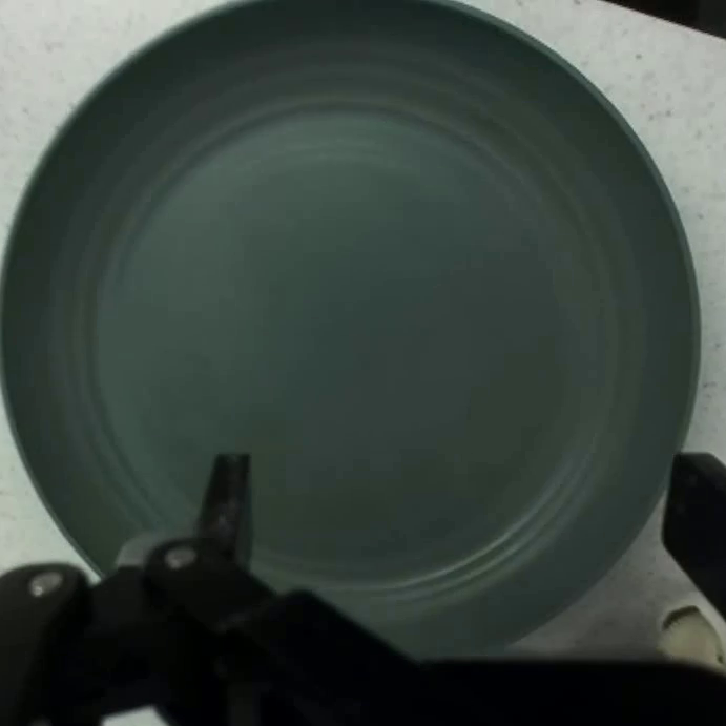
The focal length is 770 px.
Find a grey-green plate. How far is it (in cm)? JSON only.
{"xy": [351, 279], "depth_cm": 30.4}
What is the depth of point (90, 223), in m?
0.296
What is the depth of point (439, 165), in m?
0.290
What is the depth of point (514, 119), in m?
0.275
